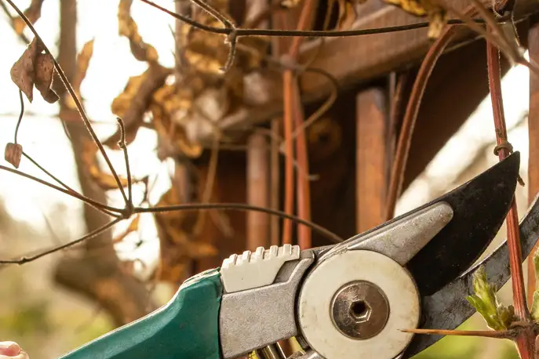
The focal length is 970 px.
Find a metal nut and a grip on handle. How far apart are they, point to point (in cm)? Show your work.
Metal nut: at (360, 310), depth ≈ 31.0 cm
Grip on handle: at (132, 349), depth ≈ 31.0 cm
Gap in the image plane ≈ 7.4 cm
Depth gap = 31.0 - 31.0 = 0.0 cm
Straight-line distance = √(gap in the image plane² + depth gap²) = √(7.4² + 0.0²) = 7.4 cm
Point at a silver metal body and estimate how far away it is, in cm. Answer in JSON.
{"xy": [349, 316], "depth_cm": 30.9}
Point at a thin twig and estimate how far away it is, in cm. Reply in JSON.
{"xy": [530, 347], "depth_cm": 28.6}
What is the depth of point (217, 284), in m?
0.316
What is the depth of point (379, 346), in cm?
31.0
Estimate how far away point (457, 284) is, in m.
0.318
